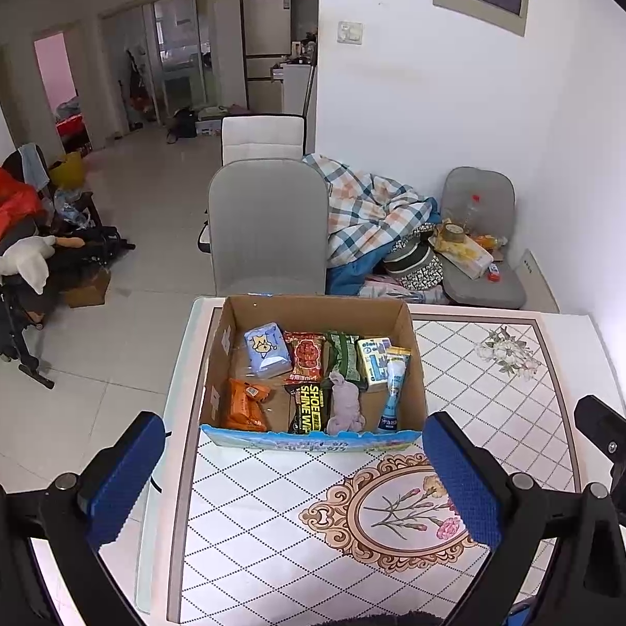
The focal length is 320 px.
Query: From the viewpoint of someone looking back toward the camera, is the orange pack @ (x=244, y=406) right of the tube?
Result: yes
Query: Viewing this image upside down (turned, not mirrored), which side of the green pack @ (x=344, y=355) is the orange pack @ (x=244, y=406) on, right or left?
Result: right
